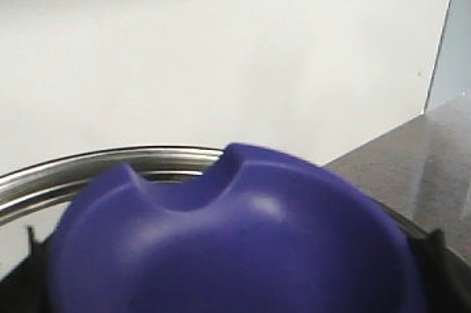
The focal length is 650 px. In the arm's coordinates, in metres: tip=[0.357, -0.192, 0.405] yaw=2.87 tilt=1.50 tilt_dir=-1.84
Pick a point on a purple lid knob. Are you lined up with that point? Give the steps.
Purple lid knob: at (244, 297)
Going straight down, the gripper lands at: (244, 277)
Offset right in the image ≈ -0.001 m
Offset up in the image ≈ -0.013 m
Image right, in the arm's axes = (cos(yaw), sin(yaw)) = (cos(2.87), sin(2.87)) = (-0.963, 0.268)
Image up, in the arm's axes = (-sin(yaw), cos(yaw)) = (-0.268, -0.963)
Move = offset right × image right + offset up × image up = -0.001 × (-0.963, 0.268) + (-0.013) × (-0.268, -0.963) = (0.004, 0.012) m
Goal = tip + move = (0.357, -0.192) + (0.004, 0.012) = (0.361, -0.180) m
Length of the move = √(0.004² + 0.012²) = 0.013 m
Lined up (within 0.02 m)? 0.013 < 0.02, so yes
